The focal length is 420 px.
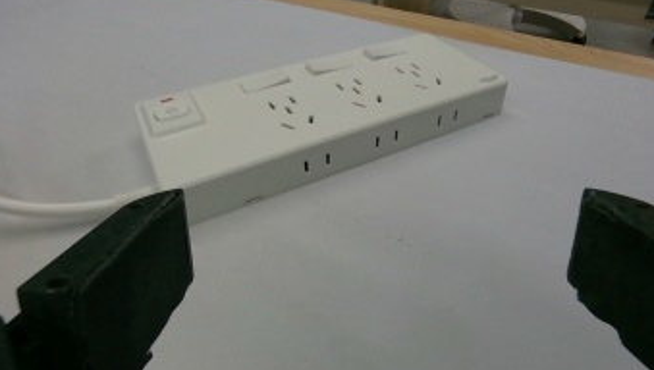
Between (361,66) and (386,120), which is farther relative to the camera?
(361,66)

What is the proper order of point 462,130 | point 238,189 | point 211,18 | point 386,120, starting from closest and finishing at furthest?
point 238,189
point 386,120
point 462,130
point 211,18

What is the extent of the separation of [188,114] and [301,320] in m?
0.130

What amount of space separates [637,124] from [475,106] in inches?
4.33

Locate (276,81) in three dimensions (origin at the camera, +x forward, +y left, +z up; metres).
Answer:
(0.256, 0.030, 0.063)

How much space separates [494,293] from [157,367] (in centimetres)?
13.3

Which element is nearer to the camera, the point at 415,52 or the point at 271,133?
the point at 271,133

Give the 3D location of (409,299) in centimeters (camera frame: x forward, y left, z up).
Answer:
(17.1, -3.4, -4.7)

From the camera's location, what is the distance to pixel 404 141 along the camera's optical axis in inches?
9.53

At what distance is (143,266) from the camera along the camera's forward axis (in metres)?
0.073

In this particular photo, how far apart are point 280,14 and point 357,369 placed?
0.349 m

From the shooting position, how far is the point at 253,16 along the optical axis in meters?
0.404

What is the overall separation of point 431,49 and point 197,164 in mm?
184

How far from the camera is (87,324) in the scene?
6.0cm

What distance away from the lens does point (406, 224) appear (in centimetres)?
20.1

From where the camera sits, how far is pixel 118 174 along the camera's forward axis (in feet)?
0.765

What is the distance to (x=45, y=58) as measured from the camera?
343mm

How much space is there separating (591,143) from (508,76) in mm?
89

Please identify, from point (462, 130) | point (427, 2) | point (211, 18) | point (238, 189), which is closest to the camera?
point (238, 189)

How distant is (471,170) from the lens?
0.231m

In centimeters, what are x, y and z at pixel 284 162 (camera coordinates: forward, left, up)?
(21.0, 2.1, 1.1)

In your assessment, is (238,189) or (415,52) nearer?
(238,189)

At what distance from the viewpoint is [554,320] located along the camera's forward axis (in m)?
0.162
